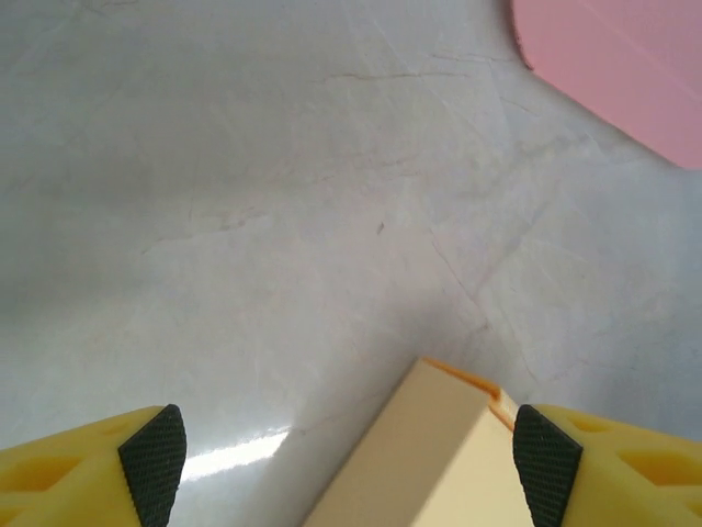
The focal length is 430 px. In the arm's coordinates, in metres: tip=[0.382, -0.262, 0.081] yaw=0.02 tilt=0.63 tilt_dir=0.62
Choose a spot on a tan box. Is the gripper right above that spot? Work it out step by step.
Tan box: pixel (432, 466)
Going straight down, the gripper lands at: (253, 352)
Gap right in the image ≈ 0.048 m
Gap up in the image ≈ -0.038 m
Image right, in the arm's axes = (cos(yaw), sin(yaw)) = (cos(0.02), sin(0.02)) = (1.000, 0.020)
Image up, in the arm's axes = (-sin(yaw), cos(yaw)) = (-0.020, 1.000)
Move = gap right · image right + gap up · image up = 0.048 · (1.000, 0.020) + (-0.038) · (-0.020, 1.000) = (0.049, -0.037) m
Goal = tip + move = (0.382, -0.262) + (0.049, -0.037) = (0.431, -0.299) m
Length of the move = √(0.049² + (-0.037)²) = 0.061 m
Lined up (within 0.02 m)? 0.061 ≥ 0.02, so no
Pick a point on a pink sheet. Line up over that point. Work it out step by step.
Pink sheet: pixel (625, 57)
Going straight down, the gripper lands at: (253, 352)
Gap right in the image ≈ 0.201 m
Gap up in the image ≈ 0.126 m
Image right, in the arm's axes = (cos(yaw), sin(yaw)) = (cos(0.02), sin(0.02)) = (1.000, 0.020)
Image up, in the arm's axes = (-sin(yaw), cos(yaw)) = (-0.020, 1.000)
Move = gap right · image right + gap up · image up = 0.201 · (1.000, 0.020) + 0.126 · (-0.020, 1.000) = (0.198, 0.130) m
Goal = tip + move = (0.382, -0.262) + (0.198, 0.130) = (0.580, -0.132) m
Length of the move = √(0.198² + 0.130²) = 0.237 m
Lined up before the move (within 0.02 m)? 0.237 ≥ 0.02, so no
